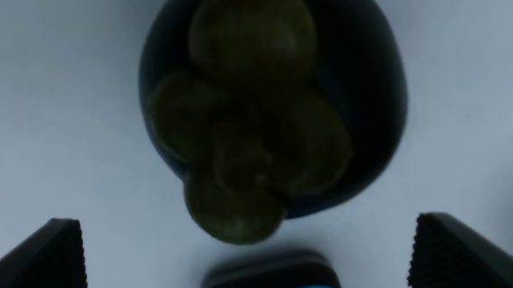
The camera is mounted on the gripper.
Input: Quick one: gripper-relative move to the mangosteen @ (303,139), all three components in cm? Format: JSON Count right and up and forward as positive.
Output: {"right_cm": 0.9, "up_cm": 3.2, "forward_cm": -1.5}
